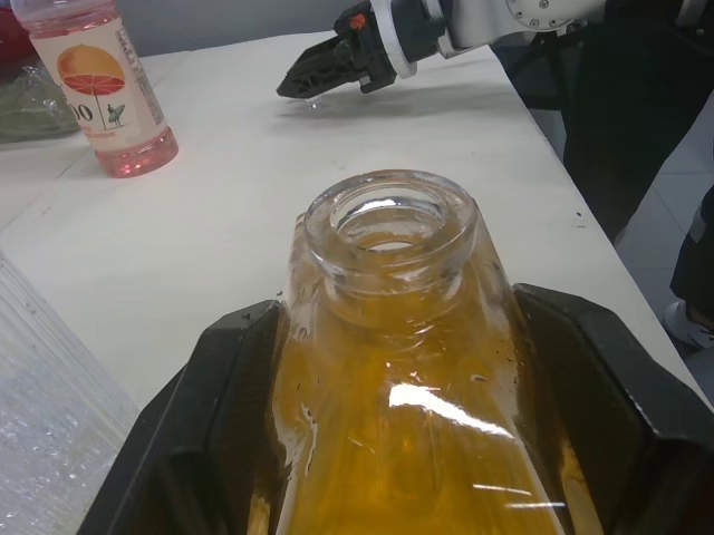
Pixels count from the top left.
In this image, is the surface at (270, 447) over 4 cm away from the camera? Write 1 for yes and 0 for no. 1
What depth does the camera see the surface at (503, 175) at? 28.3 cm
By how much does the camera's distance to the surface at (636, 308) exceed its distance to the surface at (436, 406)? 11.9 cm
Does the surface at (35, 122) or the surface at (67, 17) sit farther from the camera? The surface at (35, 122)
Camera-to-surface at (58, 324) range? 12.4 cm
